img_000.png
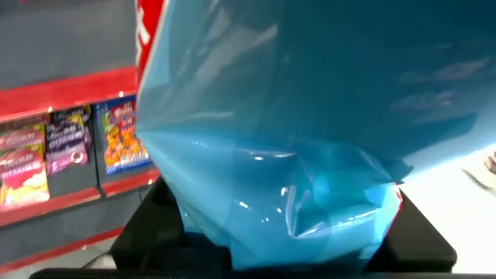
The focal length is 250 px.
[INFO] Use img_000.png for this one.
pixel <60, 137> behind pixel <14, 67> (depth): 38.6 centimeters.
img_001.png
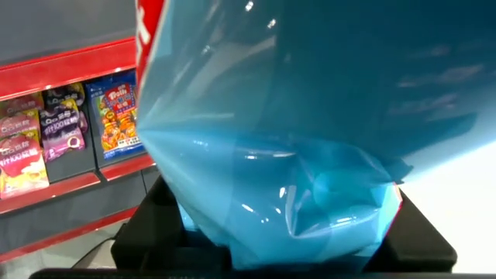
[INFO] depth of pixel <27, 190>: 65.3 centimeters.
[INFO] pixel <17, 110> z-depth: 70.8 centimeters.
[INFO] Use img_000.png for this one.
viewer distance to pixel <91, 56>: 35.4 centimeters.
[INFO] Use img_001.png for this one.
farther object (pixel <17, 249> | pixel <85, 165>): Pixel <17, 249>.
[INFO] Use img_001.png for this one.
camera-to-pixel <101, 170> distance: 68.2 centimeters.
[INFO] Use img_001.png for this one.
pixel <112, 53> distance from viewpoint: 32.6 centimeters.
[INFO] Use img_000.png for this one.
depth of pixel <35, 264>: 98.3 centimeters.
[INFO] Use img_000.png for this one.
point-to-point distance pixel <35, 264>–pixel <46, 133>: 61.9 centimeters.
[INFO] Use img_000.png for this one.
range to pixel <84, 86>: 34.8 centimeters.
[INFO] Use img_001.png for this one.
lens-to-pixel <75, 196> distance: 98.2 centimeters.
